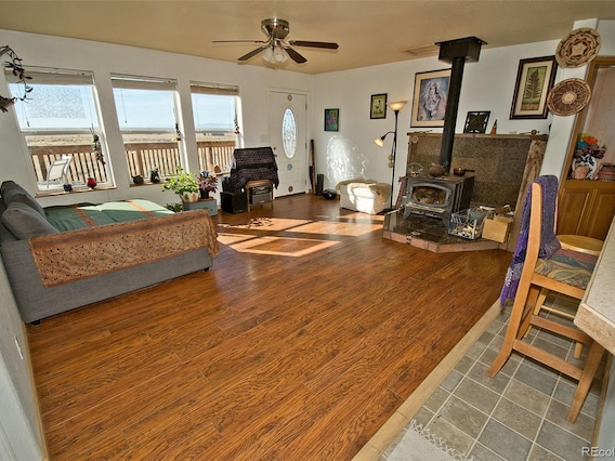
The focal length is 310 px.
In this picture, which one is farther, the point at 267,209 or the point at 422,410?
the point at 267,209

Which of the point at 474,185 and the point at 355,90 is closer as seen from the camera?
the point at 474,185

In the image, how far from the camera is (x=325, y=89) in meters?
6.34

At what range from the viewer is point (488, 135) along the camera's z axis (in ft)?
13.1

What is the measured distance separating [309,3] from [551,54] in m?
3.17

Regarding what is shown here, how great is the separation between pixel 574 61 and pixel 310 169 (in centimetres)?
463

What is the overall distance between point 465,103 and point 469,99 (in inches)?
2.9

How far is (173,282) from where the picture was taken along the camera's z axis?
291cm

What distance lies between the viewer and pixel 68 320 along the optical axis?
231 cm

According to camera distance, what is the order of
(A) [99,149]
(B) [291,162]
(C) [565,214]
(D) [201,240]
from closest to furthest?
(D) [201,240] → (C) [565,214] → (A) [99,149] → (B) [291,162]

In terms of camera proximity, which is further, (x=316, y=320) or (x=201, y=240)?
(x=201, y=240)

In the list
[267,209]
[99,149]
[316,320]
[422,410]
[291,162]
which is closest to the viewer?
[422,410]

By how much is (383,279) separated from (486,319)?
92cm

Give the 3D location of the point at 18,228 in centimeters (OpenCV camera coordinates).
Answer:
(-201, -1, 211)

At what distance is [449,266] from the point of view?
10.7ft

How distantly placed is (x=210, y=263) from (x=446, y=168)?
3.24 meters

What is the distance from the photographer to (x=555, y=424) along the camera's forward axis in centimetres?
150

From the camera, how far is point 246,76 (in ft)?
17.9

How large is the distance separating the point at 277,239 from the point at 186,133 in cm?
249

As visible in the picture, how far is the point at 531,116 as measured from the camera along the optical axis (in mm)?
3970

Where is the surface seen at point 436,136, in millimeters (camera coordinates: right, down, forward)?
(1940, -1407, 4606)

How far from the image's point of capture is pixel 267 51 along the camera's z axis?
9.76ft

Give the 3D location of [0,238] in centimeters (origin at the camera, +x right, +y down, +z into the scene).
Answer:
(-214, 6, 211)
